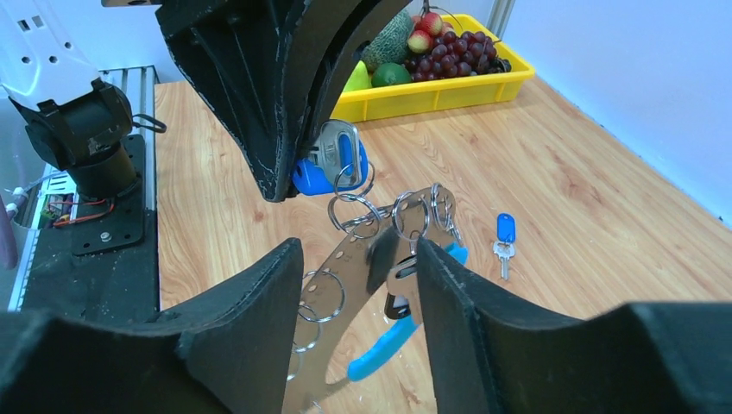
<question>Would the blue segment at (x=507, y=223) be too far for the gripper if its fingertips can move just 30 cm?</question>
<answer>yes</answer>
<question>Judging by the camera view, is the key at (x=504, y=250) farther away than 28 cm from the gripper's fingertips, straight-line?</question>
<answer>yes</answer>
